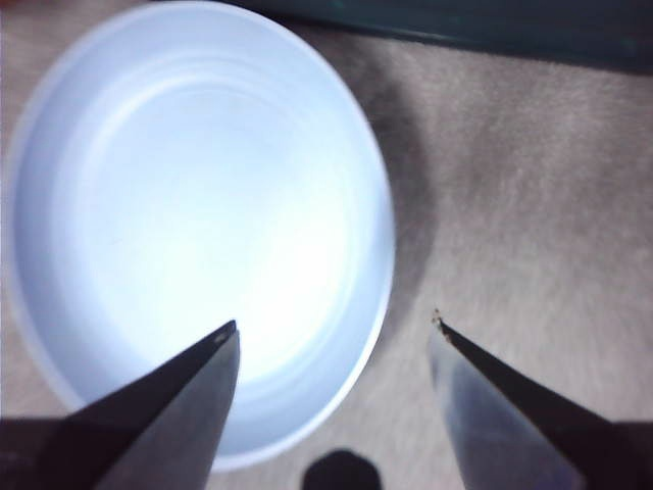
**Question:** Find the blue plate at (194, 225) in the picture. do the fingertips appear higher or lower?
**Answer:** lower

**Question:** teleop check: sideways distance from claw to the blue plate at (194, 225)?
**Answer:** left by 6.9 centimetres

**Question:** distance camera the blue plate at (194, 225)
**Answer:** 22.6 centimetres

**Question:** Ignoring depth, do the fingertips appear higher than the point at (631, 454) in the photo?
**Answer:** yes

